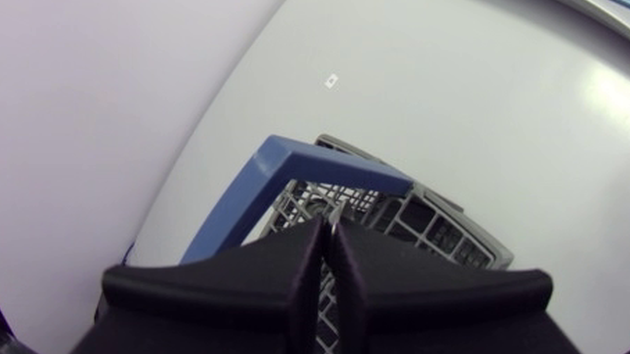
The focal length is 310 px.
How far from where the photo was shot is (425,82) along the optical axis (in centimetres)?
30.9

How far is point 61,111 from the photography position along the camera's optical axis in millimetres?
472

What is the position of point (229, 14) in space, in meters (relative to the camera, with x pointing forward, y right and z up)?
(0.530, -0.168, 0.307)

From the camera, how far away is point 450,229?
0.148 meters

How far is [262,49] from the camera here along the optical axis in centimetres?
54.5

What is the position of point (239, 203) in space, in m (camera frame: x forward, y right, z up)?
(0.112, -0.027, -0.010)

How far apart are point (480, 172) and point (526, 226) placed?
0.065 m

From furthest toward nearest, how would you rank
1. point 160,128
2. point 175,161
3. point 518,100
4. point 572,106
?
point 175,161 → point 160,128 → point 518,100 → point 572,106

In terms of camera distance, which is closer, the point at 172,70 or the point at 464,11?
the point at 464,11

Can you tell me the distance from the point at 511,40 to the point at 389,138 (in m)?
0.167

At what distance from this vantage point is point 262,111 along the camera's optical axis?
489mm

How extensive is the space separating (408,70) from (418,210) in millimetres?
220

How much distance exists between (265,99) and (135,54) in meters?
0.277

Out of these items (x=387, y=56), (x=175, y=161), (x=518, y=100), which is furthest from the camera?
(x=175, y=161)

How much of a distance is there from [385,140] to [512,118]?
136mm

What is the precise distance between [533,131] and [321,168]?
0.216 meters

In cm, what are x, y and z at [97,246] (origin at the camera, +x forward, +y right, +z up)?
(72.7, -61.5, -21.5)

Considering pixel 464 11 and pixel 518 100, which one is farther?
pixel 464 11

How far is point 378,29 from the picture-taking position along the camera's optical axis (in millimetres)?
370

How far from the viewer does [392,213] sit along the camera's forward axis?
0.169 meters

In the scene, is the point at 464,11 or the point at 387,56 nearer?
the point at 464,11

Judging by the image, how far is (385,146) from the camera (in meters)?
0.326

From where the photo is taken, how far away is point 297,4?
51.3cm
